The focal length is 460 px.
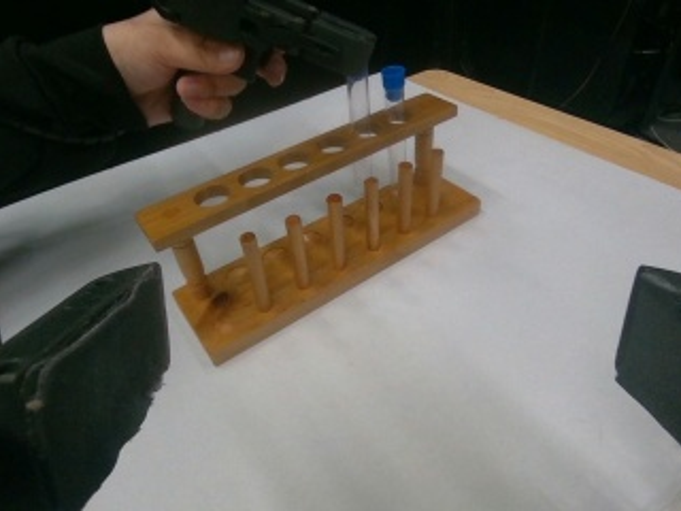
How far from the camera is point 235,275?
331 mm

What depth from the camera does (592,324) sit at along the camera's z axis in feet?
0.952

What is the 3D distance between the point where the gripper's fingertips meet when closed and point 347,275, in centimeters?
21.0

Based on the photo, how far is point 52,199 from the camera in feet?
1.505

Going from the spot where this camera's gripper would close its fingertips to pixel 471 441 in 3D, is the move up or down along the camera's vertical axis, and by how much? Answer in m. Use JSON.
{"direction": "down", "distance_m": 0.091}

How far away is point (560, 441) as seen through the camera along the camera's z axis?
237 mm

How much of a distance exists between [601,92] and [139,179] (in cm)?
145.4

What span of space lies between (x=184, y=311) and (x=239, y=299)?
0.122 feet

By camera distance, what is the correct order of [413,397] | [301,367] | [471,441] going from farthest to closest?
[301,367] > [413,397] > [471,441]

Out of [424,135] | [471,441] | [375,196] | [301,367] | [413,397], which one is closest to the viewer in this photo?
[471,441]

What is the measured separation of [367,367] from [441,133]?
30.5cm

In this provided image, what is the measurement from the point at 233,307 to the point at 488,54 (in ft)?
4.760

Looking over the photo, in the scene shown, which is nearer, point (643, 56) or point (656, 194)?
point (656, 194)

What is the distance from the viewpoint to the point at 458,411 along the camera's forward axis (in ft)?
0.834

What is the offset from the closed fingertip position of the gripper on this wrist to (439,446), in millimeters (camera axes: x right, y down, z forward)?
(42, 93, 129)

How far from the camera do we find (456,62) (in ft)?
5.047

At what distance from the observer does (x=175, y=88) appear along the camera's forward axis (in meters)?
0.329

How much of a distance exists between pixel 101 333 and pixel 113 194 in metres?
0.436

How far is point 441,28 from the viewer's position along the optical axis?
1.491 metres

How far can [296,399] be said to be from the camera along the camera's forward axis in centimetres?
26.9

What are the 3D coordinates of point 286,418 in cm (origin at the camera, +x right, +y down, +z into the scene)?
(-3.1, 9.2, 26.1)

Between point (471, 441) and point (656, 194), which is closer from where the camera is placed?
point (471, 441)

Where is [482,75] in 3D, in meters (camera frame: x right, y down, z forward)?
(0.467, -0.594, 1.519)

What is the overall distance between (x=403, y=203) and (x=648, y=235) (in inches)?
7.50

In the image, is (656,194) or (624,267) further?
(656,194)

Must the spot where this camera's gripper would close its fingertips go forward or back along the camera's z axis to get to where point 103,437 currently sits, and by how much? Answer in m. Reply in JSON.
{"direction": "back", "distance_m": 0.044}

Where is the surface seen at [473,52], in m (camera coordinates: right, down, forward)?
(0.431, -0.659, 1.490)
